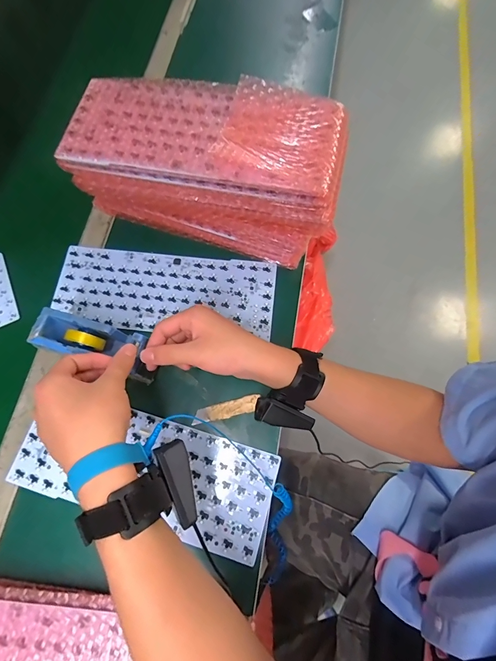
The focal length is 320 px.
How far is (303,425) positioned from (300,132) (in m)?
0.330

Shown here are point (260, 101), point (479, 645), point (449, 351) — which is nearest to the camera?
point (479, 645)

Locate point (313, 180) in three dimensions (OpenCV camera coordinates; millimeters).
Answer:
(68, -155, 334)

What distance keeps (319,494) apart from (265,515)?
0.153 meters

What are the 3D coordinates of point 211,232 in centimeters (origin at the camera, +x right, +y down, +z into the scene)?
(-5.4, -14.2, 46.6)

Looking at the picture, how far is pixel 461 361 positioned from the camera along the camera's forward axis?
1.329 metres

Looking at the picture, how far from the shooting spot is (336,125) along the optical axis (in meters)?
0.350

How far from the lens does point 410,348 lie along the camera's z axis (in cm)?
130.4

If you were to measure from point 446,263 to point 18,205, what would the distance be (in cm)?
127.3

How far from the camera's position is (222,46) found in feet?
2.107

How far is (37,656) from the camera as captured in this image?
0.315 m

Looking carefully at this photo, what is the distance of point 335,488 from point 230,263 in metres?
0.380

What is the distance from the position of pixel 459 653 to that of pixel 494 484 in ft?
0.460

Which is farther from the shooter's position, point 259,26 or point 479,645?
point 259,26

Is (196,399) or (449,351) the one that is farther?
(449,351)

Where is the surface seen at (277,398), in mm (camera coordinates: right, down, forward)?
(34, 78, 371)

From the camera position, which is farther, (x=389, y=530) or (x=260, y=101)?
(x=389, y=530)

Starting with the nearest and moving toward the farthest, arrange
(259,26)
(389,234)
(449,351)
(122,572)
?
(122,572), (259,26), (389,234), (449,351)

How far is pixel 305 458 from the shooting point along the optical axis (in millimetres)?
557

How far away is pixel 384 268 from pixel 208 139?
94.8 centimetres

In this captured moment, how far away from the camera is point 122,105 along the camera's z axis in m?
0.385

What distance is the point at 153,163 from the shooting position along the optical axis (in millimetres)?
357

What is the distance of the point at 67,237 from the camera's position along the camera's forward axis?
64.8 centimetres
